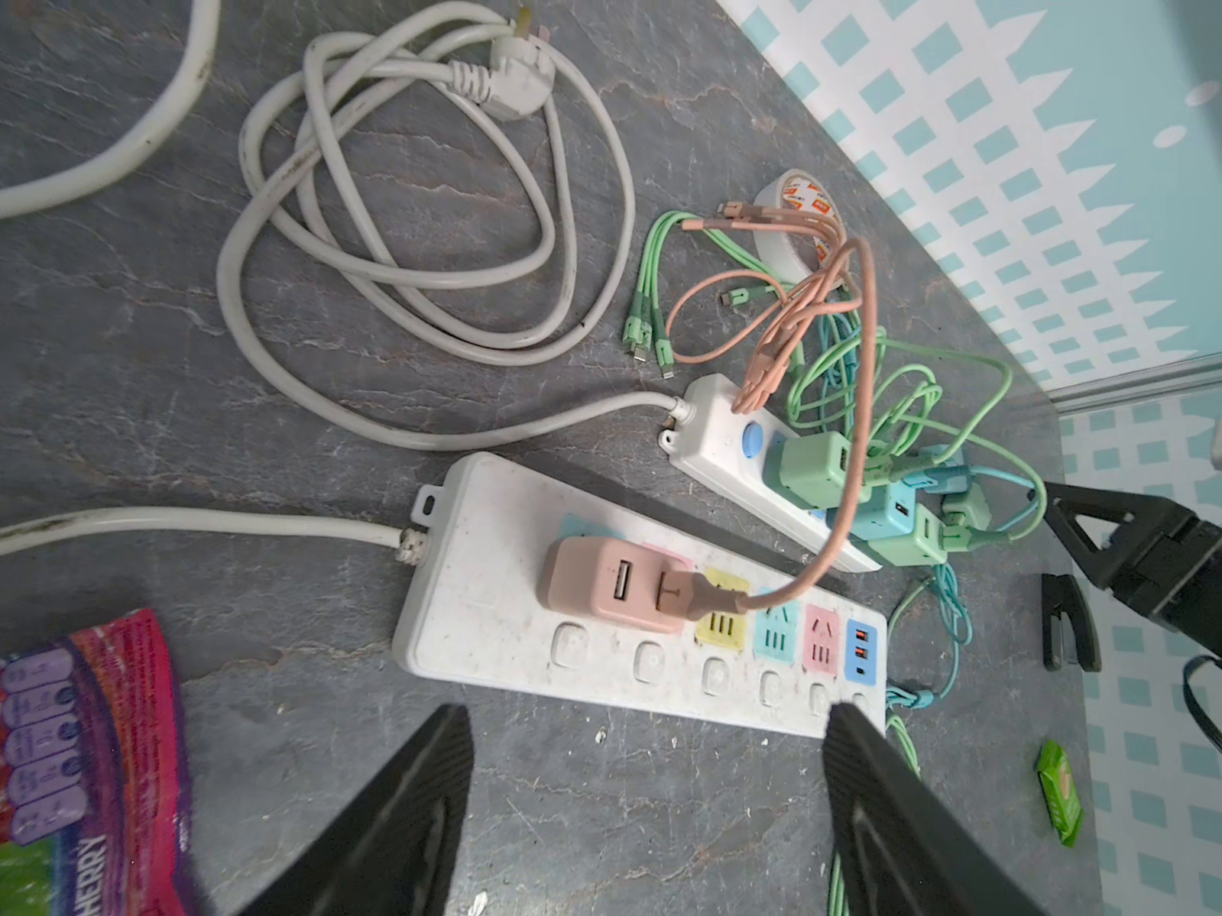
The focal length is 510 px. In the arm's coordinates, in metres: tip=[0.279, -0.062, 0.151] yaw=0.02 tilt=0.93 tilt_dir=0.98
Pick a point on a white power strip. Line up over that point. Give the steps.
White power strip: at (718, 447)
Spot straight below the gripper: (451, 665)
Error right in the picture ≈ 0.135 m
Error up in the picture ≈ 0.093 m
Picture right, in the arm's axes = (cos(yaw), sin(yaw)) = (cos(0.02), sin(0.02)) = (1.000, 0.020)
Picture up, in the arm's axes = (-sin(yaw), cos(yaw)) = (-0.020, 1.000)
Move = error right × picture right + error up × picture up = 0.135 × (1.000, 0.020) + 0.093 × (-0.020, 1.000) = (0.133, 0.096) m
Goal = tip + move = (0.279, -0.062) + (0.133, 0.096) = (0.412, 0.034) m
Distance to move = √(0.133² + 0.096²) = 0.164 m
Lined up before moving (within 0.02 m)? 0.164 ≥ 0.02, so no
